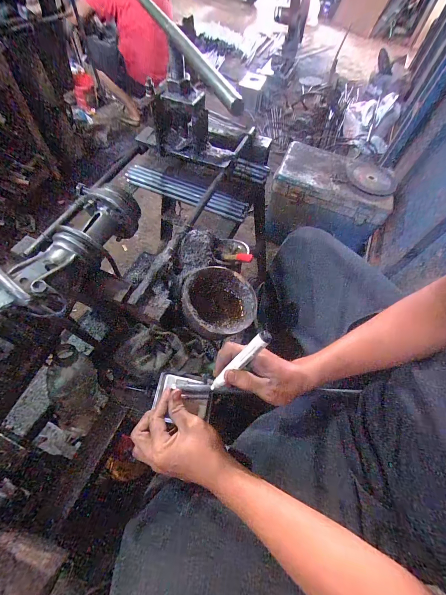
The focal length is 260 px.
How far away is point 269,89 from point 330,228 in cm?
174.9

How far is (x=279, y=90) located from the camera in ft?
7.046

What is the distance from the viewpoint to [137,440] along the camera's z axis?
333 millimetres

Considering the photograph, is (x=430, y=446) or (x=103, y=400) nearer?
(x=430, y=446)

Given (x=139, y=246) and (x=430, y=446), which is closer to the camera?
(x=430, y=446)

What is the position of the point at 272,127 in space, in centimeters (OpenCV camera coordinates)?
(36.3, -126.1, 193.4)

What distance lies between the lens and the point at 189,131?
524 millimetres

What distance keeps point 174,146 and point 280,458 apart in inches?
23.94

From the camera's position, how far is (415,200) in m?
1.106

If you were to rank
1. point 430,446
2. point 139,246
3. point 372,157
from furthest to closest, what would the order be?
point 372,157, point 139,246, point 430,446

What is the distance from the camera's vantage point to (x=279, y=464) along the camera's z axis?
0.371m

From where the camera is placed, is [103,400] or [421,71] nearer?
[103,400]

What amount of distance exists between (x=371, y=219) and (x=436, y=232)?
11.52 inches

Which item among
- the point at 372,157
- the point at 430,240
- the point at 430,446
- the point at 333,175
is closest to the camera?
the point at 430,446

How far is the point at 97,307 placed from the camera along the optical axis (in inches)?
15.68

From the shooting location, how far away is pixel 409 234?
44.35 inches

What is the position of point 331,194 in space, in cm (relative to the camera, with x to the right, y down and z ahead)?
(45.3, -43.0, 108.8)

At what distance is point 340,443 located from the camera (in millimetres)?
364

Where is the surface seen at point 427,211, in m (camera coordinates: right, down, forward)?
(0.825, -0.348, 1.058)

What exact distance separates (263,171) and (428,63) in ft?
6.934

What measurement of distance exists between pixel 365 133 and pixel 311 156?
90.7 cm

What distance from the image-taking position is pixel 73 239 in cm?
36.1

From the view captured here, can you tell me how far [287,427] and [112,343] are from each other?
12.09 inches
